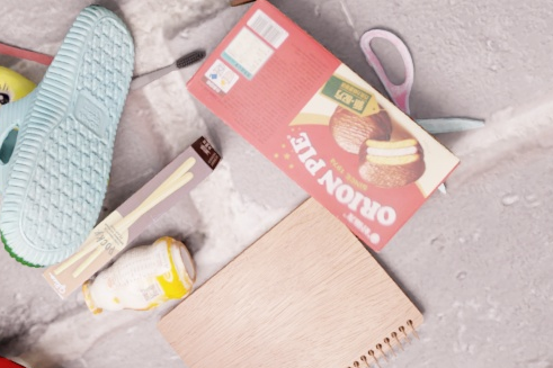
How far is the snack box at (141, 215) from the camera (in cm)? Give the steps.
Edges: (54, 288), (213, 145)
Physical span ≈ 20.6 cm
Span in pixels = √((213 - 54)² + (288 - 145)²) = 214 px
Focal length ≈ 1030 px
Distance from the camera = focal length × physical span / span in pixels = 1030 × 20.6 / 214 = 99.1 cm
